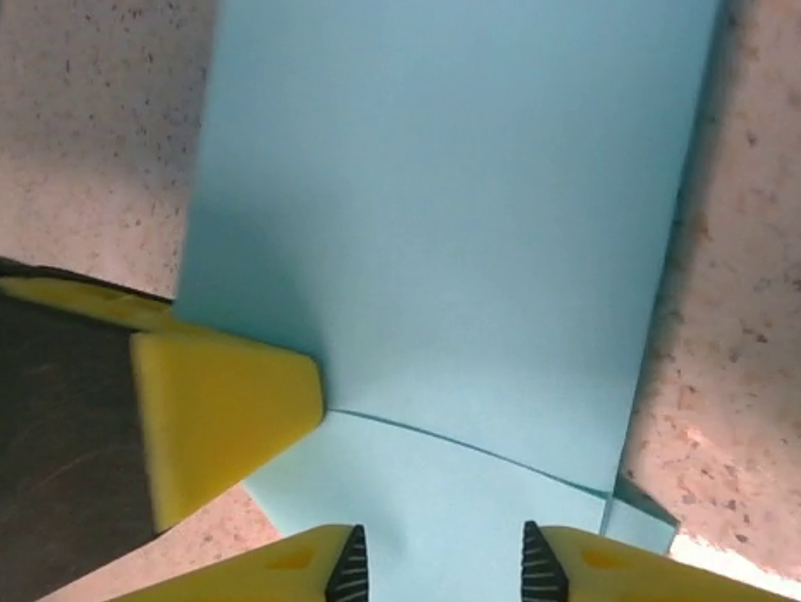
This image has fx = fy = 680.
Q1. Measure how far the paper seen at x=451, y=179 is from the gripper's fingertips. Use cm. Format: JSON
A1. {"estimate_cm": 7.3}

